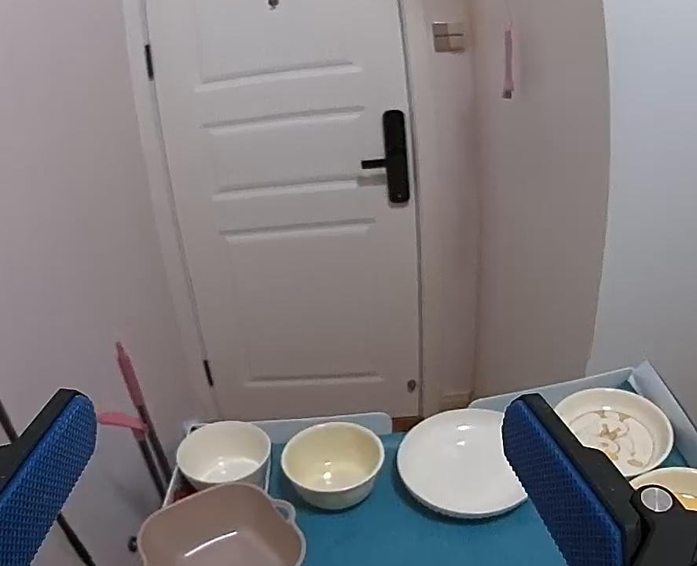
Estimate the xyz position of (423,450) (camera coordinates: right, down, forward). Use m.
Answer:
(0.096, 0.206, 0.566)

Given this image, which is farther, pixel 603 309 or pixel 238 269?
pixel 238 269

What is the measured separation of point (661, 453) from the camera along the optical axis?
46.7cm

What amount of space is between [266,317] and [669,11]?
1258 mm

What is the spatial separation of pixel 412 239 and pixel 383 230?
0.08 meters

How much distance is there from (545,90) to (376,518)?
645 mm

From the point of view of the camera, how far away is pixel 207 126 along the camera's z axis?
3.867 feet

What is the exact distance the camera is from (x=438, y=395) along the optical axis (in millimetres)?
1519

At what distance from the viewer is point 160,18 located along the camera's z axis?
3.459ft

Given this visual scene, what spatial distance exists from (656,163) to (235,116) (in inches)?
39.10

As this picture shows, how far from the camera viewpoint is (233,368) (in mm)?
1490

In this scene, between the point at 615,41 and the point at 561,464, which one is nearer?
the point at 561,464

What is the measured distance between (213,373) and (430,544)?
3.852 ft

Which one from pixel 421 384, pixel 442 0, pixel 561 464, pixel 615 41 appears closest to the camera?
pixel 561 464

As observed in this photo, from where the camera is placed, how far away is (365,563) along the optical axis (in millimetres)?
429

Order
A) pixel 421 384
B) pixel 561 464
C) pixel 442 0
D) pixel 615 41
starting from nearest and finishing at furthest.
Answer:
pixel 561 464, pixel 615 41, pixel 442 0, pixel 421 384

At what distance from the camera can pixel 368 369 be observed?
4.865 feet

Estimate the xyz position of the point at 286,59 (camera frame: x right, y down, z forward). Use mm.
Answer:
(-146, -560, 1113)

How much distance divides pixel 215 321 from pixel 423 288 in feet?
2.05

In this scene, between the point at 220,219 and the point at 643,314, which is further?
the point at 220,219

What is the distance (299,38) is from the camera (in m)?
1.09

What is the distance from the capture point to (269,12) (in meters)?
1.06

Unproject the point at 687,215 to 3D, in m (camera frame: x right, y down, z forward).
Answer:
(0.461, -0.084, 0.528)
